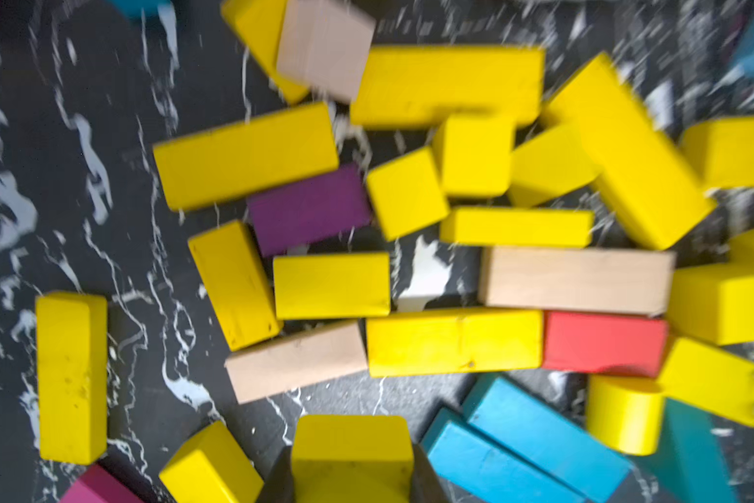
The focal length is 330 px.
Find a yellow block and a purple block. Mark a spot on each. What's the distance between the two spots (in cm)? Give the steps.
Yellow block: at (70, 314), depth ≈ 17.6 cm
Purple block: at (320, 206), depth ≈ 16.4 cm
Gap across the image ≈ 14.6 cm
Depth gap = 17.6 − 16.4 = 1.2 cm
Straight-line distance = √(gap across the image² + depth gap²) = √(14.6² + 1.2²) = 14.6 cm
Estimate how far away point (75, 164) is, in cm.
17.9
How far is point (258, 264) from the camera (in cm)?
17.5
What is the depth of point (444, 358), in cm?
17.2
